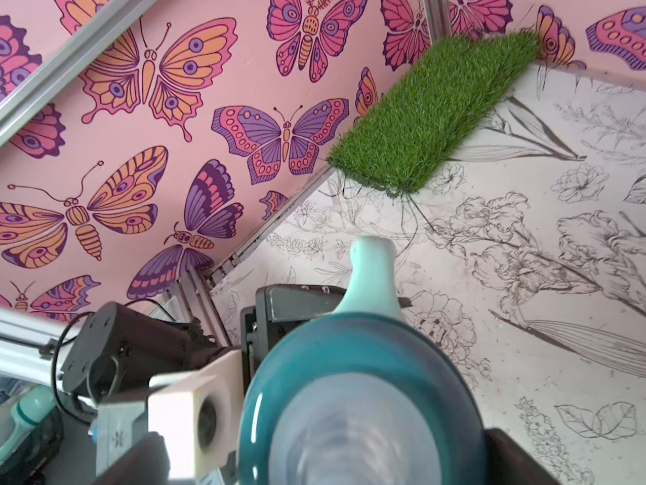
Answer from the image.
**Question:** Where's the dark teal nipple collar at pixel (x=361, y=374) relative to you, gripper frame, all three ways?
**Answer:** To get to the dark teal nipple collar at pixel (x=361, y=374): 0.9 cm to the right, 2.7 cm up and 0.0 cm back.

